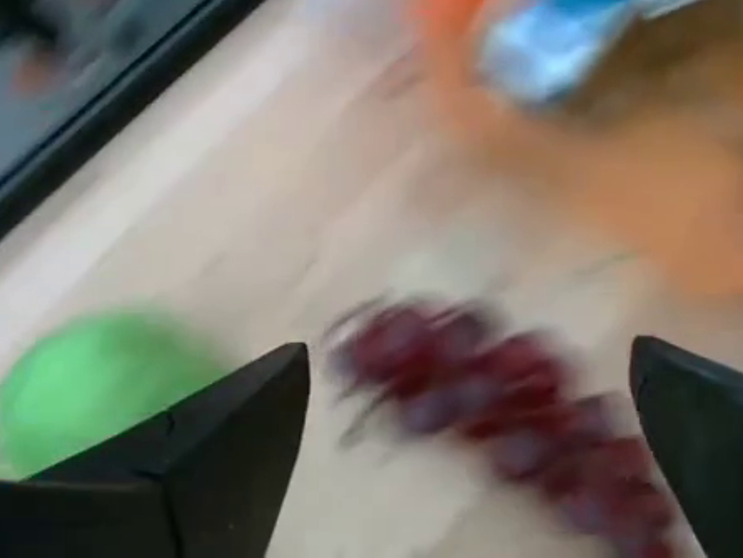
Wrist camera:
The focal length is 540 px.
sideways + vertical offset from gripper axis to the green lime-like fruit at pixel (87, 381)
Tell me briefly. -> Move 5.2 inches left and 2.1 inches down.
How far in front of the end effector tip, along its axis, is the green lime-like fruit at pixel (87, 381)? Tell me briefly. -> Around 2.9 inches to go.
